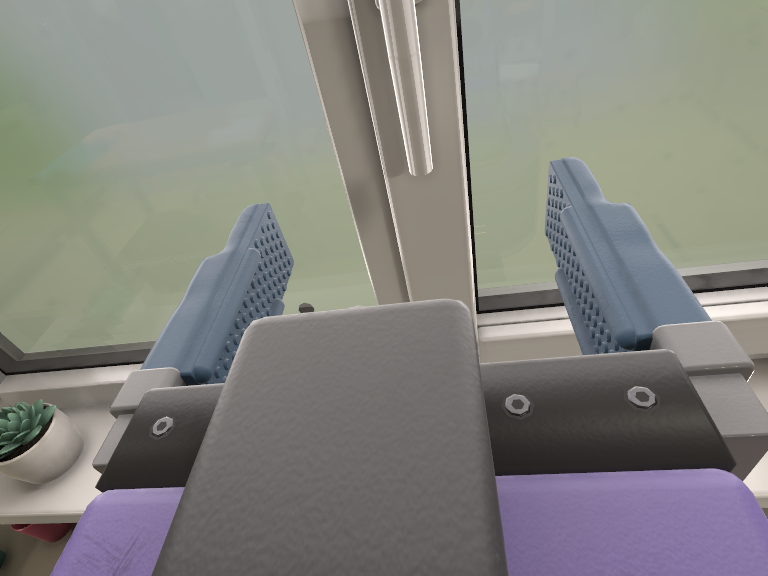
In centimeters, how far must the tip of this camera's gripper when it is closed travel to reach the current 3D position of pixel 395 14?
12.2

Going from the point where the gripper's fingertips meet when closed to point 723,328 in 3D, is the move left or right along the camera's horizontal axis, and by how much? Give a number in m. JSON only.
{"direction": "right", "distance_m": 0.053}

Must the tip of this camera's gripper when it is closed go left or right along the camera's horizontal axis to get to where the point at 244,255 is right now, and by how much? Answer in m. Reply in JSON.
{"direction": "left", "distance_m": 0.051}

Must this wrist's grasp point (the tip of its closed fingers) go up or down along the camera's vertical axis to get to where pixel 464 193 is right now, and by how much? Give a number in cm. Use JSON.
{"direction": "up", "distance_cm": 4.7}

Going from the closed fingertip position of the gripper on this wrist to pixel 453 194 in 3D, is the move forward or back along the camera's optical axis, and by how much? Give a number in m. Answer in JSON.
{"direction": "forward", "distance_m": 0.179}

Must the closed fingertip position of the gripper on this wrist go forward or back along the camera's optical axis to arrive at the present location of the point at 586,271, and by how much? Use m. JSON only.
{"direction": "back", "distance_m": 0.054}

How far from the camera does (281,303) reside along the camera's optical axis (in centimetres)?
14.9

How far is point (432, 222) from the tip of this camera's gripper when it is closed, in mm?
202

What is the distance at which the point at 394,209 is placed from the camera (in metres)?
0.35

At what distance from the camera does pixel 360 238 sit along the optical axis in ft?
1.30

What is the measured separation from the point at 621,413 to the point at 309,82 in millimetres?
378

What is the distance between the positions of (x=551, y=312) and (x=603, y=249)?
0.37 metres

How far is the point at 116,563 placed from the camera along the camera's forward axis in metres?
0.06

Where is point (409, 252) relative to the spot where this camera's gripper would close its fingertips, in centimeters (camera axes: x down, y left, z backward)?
(-0.5, -1.3, -21.9)

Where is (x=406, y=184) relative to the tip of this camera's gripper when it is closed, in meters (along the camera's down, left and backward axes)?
(-0.053, -0.009, -0.175)

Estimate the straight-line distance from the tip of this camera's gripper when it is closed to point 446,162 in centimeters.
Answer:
17.8

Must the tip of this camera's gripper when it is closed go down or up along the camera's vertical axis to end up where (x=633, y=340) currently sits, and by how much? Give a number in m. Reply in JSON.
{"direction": "down", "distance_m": 0.036}

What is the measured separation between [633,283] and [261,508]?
86 mm

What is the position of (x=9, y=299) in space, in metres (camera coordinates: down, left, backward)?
(0.015, 0.496, -0.576)

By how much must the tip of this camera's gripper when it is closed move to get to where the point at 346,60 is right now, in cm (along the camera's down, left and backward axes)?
(-12.9, 3.4, -13.9)
